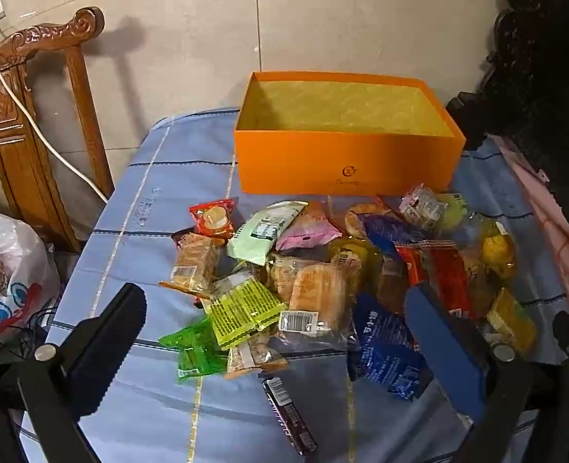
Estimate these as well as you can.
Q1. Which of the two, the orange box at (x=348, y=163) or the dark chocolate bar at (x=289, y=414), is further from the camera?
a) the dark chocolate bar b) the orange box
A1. b)

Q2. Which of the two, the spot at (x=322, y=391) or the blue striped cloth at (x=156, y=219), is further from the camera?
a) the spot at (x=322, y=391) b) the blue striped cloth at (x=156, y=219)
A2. b)

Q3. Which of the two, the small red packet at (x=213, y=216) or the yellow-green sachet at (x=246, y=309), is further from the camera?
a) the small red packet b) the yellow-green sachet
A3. a)

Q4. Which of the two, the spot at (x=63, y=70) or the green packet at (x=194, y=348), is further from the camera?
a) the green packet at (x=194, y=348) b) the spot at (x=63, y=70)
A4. b)

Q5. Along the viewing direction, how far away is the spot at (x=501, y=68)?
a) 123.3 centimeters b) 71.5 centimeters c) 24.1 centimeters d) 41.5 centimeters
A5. d)

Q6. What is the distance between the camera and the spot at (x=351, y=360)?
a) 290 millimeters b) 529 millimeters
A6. a)

